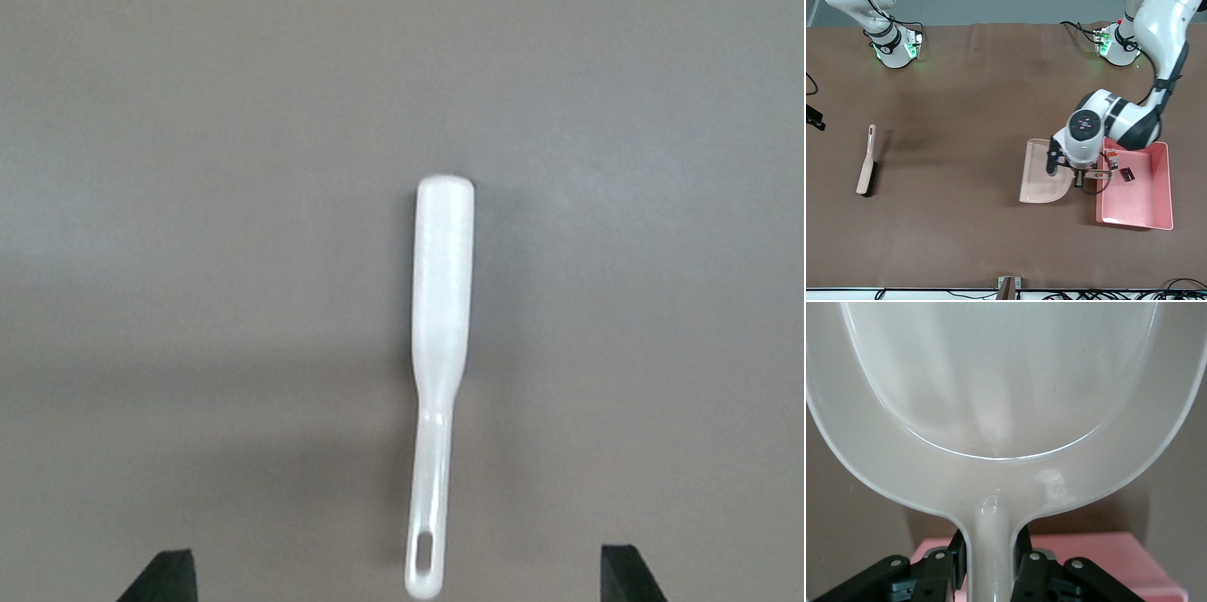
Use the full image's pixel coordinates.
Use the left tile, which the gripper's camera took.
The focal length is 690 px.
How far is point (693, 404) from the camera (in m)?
0.505
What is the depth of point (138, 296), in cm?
52.2
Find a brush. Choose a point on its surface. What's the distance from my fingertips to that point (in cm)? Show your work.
Where the fingertips would meet: pixel (399, 558), depth ≈ 16.4 cm
Brush: pixel (437, 386), depth ≈ 46.9 cm
Ahead = object depth − fingertip depth = 46.9 − 16.4 = 30.5 cm
Right of the fingertips ≈ 0.6 cm
Down from the fingertips ≈ -0.7 cm
Straight-line distance = √(ahead² + right² + down²) = √(30.5² + 0.6² + (-0.7)²) = 30.5 cm
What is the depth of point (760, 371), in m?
0.501
